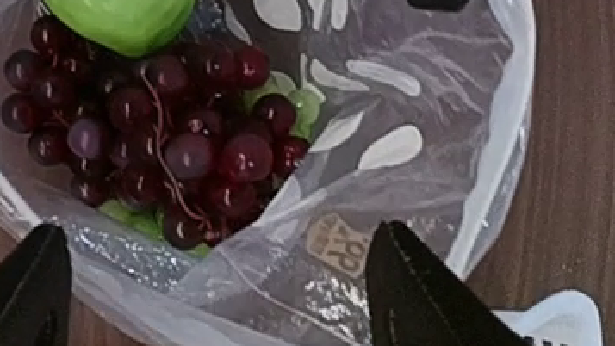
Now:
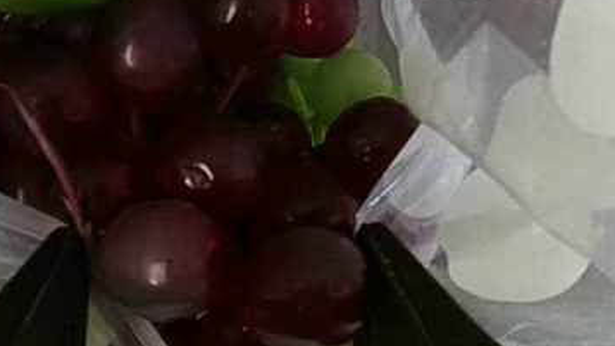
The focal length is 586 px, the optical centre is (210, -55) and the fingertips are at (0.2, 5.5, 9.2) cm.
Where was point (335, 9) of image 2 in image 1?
[259, 65]
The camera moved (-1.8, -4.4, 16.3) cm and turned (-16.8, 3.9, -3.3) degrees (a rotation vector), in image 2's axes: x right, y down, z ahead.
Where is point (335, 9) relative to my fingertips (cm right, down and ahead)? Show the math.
Same point in image 1: (259, 65)
Lens distortion: small
With the camera's turn undone = (259, 65) rotated by (16.8, -3.9, 3.3) degrees = (216, -107)
Parallax in x = 216 − 335 = -119 px
Pixels from centre = 216 − 210 = 6 px
Depth = (focal length × move right − pixels from centre × move ahead) ÷ parallax = (586 × (-1.8) − 6 × 16.3) ÷ (-119) = (-1054.8 − 97.8) ÷ (-119) = -1152.6 ÷ (-119) = 9.7 cm
Right of the camera = (x − centre x) × depth ÷ focal length = (335 − 210) × 9.7 ÷ 586 = 2.1 cm
Down from the camera = (y − centre y) × depth ÷ focal length = (9 − (-55)) × 9.7 ÷ 586 = 1.1 cm
From the fingertips = (right, down, depth) − fingertips = (2.1, 1.1, 9.7) − (0.2, 5.5, 9.2) = (1.9, -4.4, 0.5) cm
Would the fingertips close on that exact spot? no
